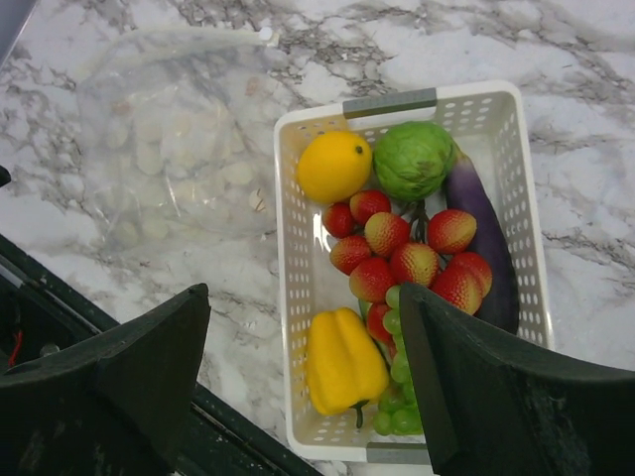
please estimate depth for the yellow fruit
(Unit: centimetres) Leave out the unit.
Answer: 33.9
Going 40 cm along the direction the fingers point: short of the white slotted basket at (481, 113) still? Answer yes or no.
Answer: No
Is the white slotted basket further left than the gripper is? Answer yes or no.
Answer: No
Which way, and how far, should the hand shift sideways to be centered on the yellow fruit, in centimetres?
Answer: right by 2.0
